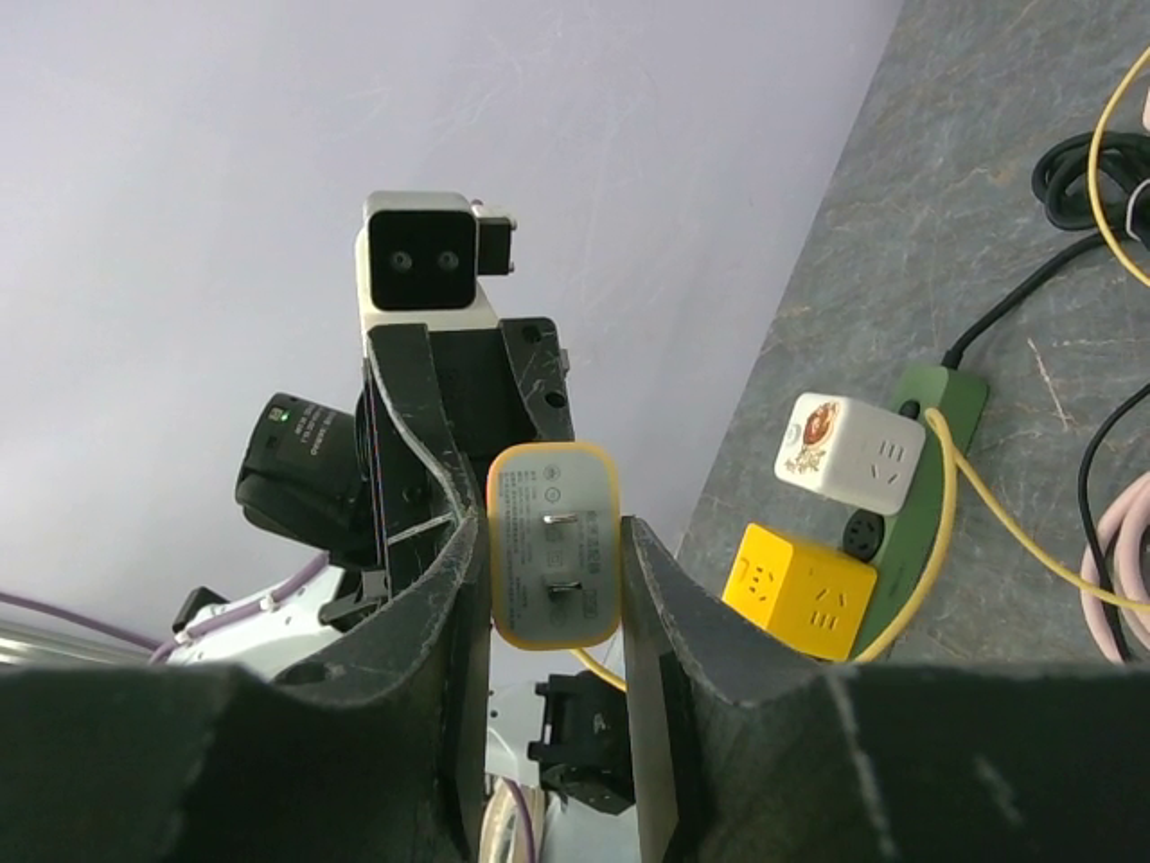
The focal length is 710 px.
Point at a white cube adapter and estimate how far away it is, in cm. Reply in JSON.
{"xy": [849, 455], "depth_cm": 39.1}
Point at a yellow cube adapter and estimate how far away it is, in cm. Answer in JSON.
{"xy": [800, 587], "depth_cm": 39.8}
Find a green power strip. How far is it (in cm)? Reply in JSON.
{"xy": [920, 471], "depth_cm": 40.6}
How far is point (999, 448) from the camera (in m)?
0.389
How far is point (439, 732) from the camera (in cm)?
6.7
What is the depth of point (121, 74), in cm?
66.1
